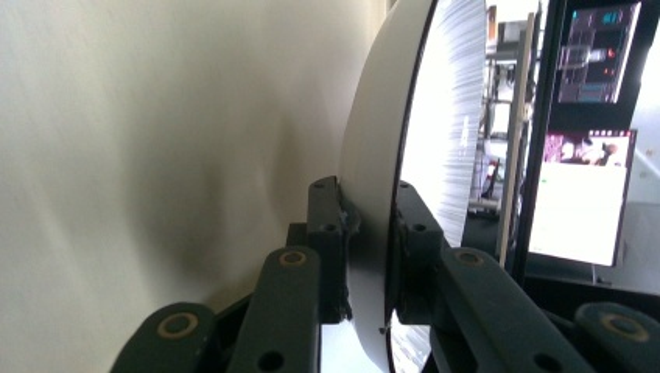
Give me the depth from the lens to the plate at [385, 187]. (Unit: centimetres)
8.0 centimetres
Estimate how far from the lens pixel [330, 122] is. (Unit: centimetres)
17.8 centimetres
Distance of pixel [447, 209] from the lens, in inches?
9.2 inches
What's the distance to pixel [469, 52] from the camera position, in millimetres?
193 millimetres
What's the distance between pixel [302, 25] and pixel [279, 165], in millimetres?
63 millimetres
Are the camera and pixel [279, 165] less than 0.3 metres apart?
yes
